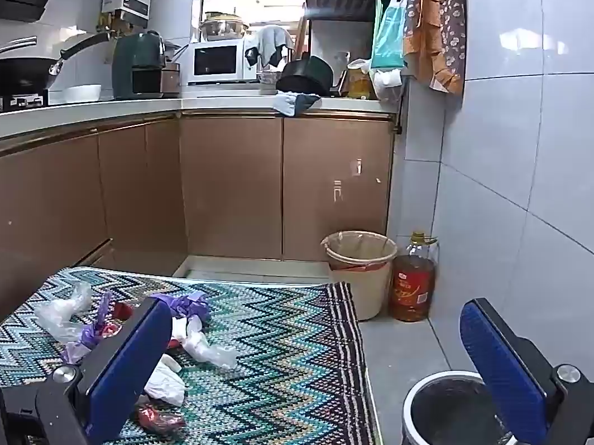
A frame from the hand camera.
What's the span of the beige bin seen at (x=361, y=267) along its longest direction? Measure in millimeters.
about 352mm
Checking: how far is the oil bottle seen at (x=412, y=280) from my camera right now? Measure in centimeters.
about 120.8cm
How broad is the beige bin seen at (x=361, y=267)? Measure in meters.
about 0.210m
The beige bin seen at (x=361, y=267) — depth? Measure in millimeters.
about 1158mm
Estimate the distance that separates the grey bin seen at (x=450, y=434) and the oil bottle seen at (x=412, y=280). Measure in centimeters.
about 63.6cm
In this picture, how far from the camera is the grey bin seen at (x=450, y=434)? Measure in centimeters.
about 62.9cm
